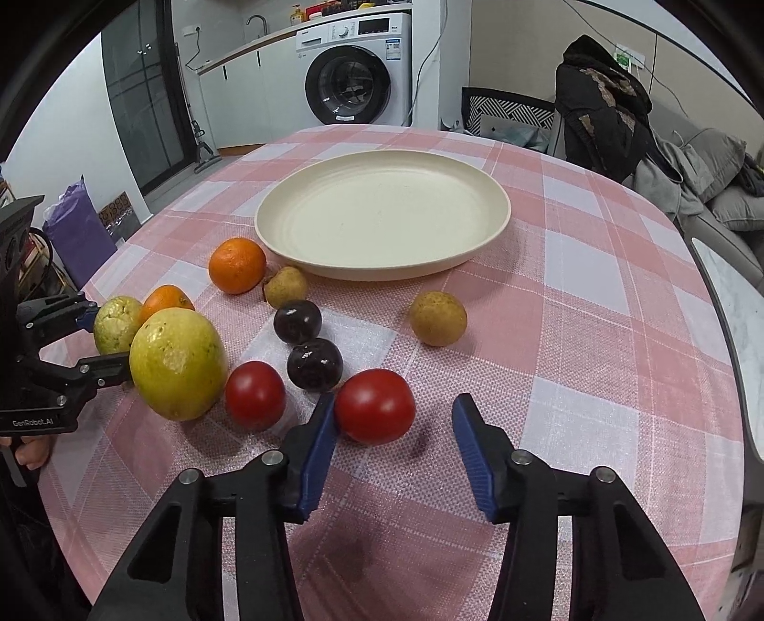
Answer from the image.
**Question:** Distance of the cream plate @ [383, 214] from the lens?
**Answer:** 8.8 in

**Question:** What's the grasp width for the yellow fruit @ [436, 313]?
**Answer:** 1.1 in

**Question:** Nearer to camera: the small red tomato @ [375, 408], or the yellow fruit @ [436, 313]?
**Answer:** the small red tomato

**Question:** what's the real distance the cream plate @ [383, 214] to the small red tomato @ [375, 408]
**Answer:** 6.7 in

